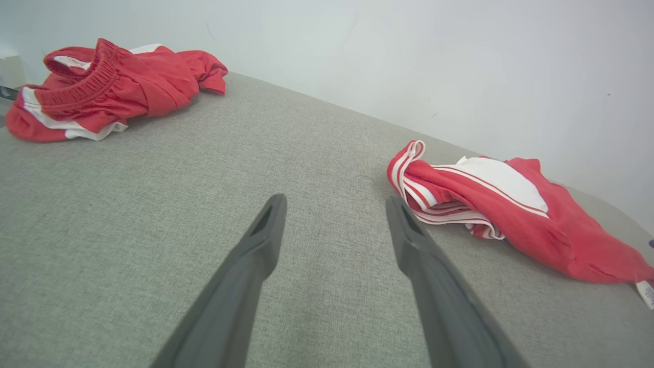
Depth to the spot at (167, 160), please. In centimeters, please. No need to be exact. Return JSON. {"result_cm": 23}
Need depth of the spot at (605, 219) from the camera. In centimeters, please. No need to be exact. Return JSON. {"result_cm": 38}
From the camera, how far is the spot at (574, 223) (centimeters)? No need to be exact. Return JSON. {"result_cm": 26}
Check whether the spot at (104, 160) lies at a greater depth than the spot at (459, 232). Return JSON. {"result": false}
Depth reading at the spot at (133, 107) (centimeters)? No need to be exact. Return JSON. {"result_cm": 24}
